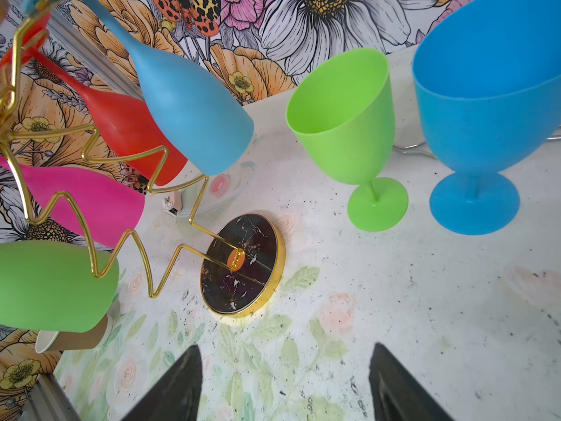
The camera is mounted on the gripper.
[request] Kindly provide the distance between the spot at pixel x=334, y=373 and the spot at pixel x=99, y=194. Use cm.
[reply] Around 34.0 centimetres, point to point.
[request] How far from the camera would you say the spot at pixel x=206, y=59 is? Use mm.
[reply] The camera is 585 millimetres from the spot at pixel x=206, y=59.
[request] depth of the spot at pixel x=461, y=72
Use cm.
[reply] 17.8 centimetres, roughly.
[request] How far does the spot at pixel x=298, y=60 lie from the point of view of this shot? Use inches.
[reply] Looks like 20.3 inches.
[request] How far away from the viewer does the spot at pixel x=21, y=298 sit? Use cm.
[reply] The spot at pixel x=21, y=298 sits about 20.7 centimetres away.
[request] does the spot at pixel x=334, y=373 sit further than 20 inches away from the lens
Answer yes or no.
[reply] no
